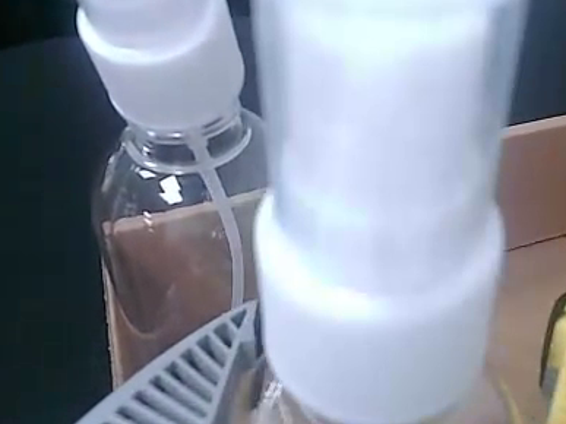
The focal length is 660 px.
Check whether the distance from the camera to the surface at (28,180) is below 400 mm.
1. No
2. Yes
2
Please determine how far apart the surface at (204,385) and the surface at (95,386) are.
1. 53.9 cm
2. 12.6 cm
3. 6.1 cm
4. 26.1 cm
2
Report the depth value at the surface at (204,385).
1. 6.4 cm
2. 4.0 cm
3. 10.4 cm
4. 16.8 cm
3
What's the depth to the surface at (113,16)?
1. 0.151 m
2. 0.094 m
2
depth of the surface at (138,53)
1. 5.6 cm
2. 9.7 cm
2
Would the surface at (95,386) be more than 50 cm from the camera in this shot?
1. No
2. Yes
1
